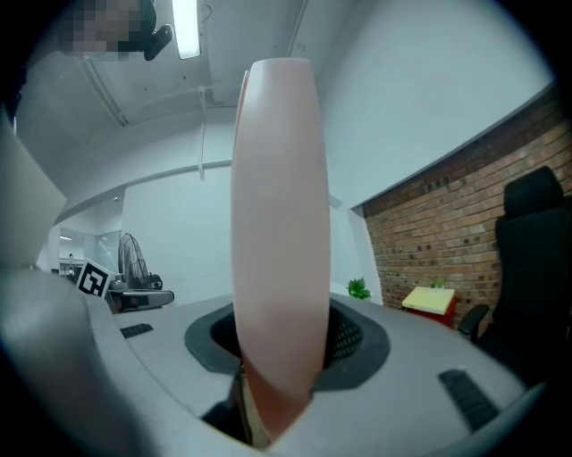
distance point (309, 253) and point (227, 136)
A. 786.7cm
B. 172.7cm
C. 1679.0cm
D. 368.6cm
B
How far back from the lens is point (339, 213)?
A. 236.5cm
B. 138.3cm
B
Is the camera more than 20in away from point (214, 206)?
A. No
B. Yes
B
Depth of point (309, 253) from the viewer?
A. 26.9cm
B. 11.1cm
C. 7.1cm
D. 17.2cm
C
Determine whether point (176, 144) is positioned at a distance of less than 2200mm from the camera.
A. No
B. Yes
B
